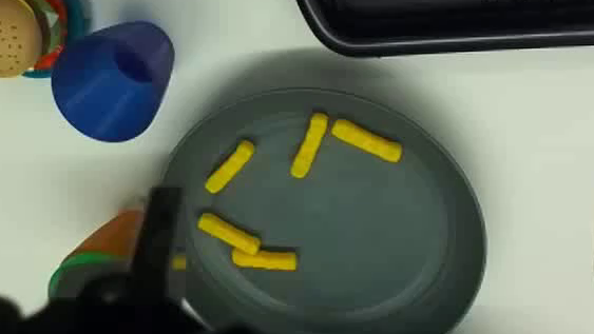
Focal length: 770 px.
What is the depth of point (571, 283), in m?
0.59
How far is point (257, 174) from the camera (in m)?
0.60
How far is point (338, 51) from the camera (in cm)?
53.2
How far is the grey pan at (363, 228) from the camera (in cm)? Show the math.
Real size ≈ 25.0 cm
Edges: (171, 159), (475, 295)
Apparent size = sqrt((475 - 171)^2 + (295 - 159)^2) = 333 px
Distance = focal length * real size / apparent size = 770 * 25.0 / 333 = 57.8 cm
